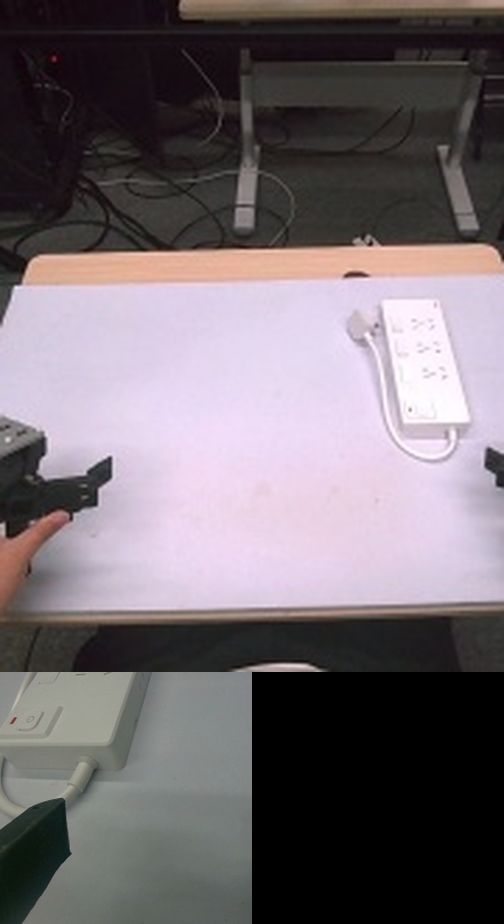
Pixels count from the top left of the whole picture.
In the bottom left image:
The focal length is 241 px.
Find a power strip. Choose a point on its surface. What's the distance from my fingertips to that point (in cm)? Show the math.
Where the fingertips would meet: at (174, 806), depth ≈ 11.2 cm
Power strip: at (79, 706), depth ≈ 16.1 cm
Ahead = object depth − fingertip depth = 16.1 − 11.2 = 4.9 cm
Right of the fingertips ≈ -6.0 cm
Down from the fingertips ≈ -6.4 cm
Distance = √(ahead² + right² + down²) = √(4.9² + (-6.0)² + (-6.4)²) = 10.0 cm
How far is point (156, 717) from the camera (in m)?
0.18
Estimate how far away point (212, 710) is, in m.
0.17
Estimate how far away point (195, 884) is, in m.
0.11
